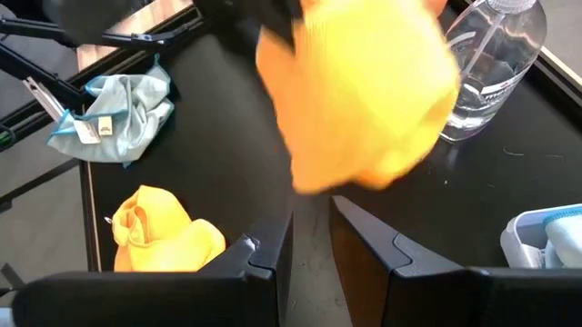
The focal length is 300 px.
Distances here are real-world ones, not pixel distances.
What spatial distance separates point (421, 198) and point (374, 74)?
0.868ft

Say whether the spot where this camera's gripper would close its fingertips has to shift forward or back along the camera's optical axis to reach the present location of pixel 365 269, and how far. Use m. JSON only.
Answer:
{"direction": "back", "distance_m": 0.035}

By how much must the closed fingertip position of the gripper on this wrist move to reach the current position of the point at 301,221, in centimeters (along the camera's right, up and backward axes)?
(0.6, -6.7, -31.5)

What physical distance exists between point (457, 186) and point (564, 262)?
0.127 meters

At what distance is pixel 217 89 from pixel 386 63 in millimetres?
434

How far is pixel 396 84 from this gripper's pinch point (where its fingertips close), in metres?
0.108

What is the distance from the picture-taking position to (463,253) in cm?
35.4

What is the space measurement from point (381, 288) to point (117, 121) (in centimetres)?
62.8

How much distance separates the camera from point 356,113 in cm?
18.2

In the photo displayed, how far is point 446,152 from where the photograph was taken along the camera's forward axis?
40.1 centimetres

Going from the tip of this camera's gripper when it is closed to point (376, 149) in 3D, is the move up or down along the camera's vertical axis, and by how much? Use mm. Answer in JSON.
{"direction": "up", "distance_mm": 26}

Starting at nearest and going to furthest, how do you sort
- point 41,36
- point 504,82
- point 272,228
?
point 272,228 < point 504,82 < point 41,36

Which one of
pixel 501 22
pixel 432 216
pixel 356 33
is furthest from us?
pixel 432 216

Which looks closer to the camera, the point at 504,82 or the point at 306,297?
the point at 504,82

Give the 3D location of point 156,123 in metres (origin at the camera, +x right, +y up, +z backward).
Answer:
(-0.248, 0.071, -0.549)

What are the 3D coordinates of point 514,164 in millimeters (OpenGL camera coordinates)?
(284, -5, -371)

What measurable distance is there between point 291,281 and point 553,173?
35.3cm

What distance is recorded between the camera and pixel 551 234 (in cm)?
29.0

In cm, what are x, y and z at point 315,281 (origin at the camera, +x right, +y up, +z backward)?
(3.3, -15.9, -39.0)

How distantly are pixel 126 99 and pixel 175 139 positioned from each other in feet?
0.460

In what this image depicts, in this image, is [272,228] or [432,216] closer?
[272,228]

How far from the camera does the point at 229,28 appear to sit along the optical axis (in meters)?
0.608

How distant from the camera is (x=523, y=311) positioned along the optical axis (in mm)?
36

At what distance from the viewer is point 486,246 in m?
0.349

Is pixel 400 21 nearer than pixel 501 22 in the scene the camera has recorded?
Yes

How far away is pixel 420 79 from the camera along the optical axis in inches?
7.07

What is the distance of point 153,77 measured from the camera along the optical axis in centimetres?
58.6
